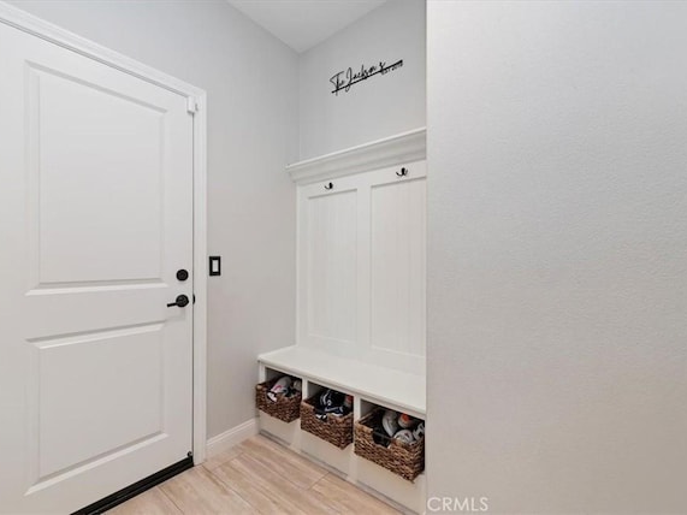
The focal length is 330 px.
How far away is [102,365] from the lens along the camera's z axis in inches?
56.6

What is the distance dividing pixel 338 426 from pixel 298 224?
4.37ft

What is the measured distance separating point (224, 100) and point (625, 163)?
189cm

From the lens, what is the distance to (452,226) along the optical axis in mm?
1127

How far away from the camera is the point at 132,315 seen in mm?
1532

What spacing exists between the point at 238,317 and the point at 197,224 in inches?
24.1

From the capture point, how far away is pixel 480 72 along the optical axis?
107 cm

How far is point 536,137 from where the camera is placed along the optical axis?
985mm

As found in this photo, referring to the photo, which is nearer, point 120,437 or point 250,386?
point 120,437

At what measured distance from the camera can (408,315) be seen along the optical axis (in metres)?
1.88

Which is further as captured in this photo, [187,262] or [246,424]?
[246,424]

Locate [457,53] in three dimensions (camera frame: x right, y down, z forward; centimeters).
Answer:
(37, -67, 112)

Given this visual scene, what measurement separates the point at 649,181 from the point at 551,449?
0.75 meters

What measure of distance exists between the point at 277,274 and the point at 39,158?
1.34 metres

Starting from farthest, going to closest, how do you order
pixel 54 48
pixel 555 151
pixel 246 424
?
1. pixel 246 424
2. pixel 54 48
3. pixel 555 151

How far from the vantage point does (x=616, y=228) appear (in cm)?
88

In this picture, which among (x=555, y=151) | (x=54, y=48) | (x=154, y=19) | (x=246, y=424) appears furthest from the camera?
(x=246, y=424)

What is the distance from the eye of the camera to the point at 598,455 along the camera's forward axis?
35.6 inches

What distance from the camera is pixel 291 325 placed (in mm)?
2352

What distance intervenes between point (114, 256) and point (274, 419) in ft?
4.27

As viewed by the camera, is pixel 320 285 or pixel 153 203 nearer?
pixel 153 203

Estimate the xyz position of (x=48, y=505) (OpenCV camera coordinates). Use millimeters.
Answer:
(-1202, 1011, 1296)

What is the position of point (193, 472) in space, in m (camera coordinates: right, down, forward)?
(-0.79, 1.13, 1.71)
